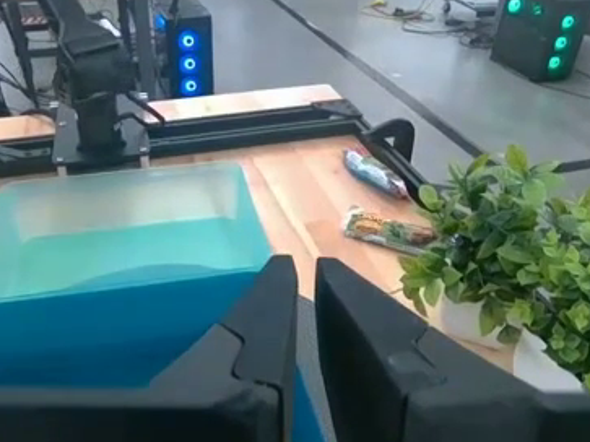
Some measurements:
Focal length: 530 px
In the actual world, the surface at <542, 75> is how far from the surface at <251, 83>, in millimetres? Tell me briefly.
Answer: Somewhere around 1822 mm.
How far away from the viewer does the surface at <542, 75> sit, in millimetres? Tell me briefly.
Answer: About 3350 mm from the camera.
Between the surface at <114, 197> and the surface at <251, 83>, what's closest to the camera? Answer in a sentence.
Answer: Pretty sure it's the surface at <114, 197>.
